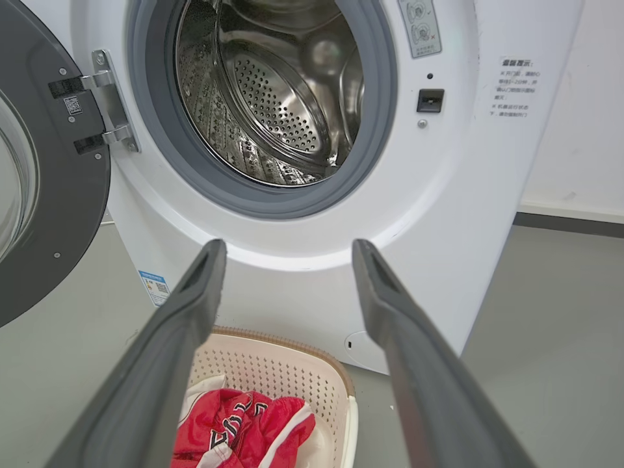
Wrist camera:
Camera-to-spot at pixel (390, 234) range?
A) 730 millimeters B) 232 millimeters C) 412 millimeters D) 1295 millimeters
Answer: C
Camera-to-spot at pixel (545, 346) range?
A) 653 millimeters B) 1013 millimeters
Answer: A
From the camera, how far is the spot at pixel (130, 296)?
A) 1606 millimeters B) 797 millimeters C) 396 millimeters
Answer: B
What's the 3D distance the spot at pixel (541, 195) to the spot at pixel (15, 238)?
A) 707 millimeters B) 1122 millimeters
Answer: B
Depth to the spot at pixel (15, 238), please.
A) 760 millimeters B) 88 millimeters C) 180 millimeters D) 370 millimeters
Answer: D
The spot at pixel (545, 346) and the spot at pixel (130, 296): distance?
A) 538 millimeters B) 937 millimeters C) 2839 millimeters D) 1631 millimeters
Answer: B
